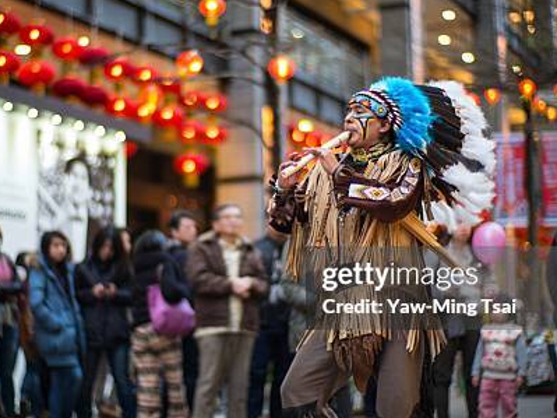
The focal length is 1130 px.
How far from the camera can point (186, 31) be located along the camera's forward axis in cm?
2017

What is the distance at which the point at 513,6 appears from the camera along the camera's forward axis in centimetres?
951

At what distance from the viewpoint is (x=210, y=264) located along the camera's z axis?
8.99 m

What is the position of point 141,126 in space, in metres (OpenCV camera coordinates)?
(-1.83, -1.10, 15.04)

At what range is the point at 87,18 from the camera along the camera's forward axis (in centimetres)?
1748

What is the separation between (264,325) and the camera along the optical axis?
967 centimetres

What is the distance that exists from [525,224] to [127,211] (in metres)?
15.9

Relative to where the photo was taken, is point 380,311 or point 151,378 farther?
point 151,378

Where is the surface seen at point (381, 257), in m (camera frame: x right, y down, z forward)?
(0.44, 0.21, 4.87)

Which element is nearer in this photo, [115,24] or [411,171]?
[411,171]

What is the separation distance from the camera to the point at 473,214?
207 inches

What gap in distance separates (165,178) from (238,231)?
61.0 ft

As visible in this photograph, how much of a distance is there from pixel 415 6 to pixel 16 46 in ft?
18.7

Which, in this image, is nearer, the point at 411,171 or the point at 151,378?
the point at 411,171

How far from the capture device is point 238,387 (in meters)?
9.10

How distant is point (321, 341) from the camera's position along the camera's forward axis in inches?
191

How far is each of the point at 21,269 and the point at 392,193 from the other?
22.5 ft

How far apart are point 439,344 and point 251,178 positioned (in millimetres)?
15906

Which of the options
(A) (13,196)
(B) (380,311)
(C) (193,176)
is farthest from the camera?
(C) (193,176)

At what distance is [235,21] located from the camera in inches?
806

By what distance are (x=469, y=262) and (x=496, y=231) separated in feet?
2.39

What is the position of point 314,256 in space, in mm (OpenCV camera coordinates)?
(160, 210, 5012)

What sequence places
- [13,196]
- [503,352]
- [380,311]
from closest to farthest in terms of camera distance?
[380,311]
[503,352]
[13,196]
